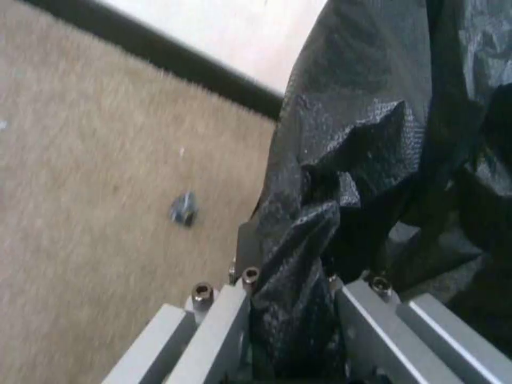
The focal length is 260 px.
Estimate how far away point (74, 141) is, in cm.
36.8
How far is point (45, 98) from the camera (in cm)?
37.2
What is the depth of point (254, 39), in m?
0.441
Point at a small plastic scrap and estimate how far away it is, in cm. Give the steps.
Pixel: (184, 208)
Edge pixels: (173, 202), (196, 212)
Span in pixels = sqrt((196 - 173)^2 + (212 - 202)^2) = 25 px
Physical span: about 3.7 cm
Distance from the camera = focal length * physical span / span in pixels = 260 * 3.7 / 25 = 38.5 cm
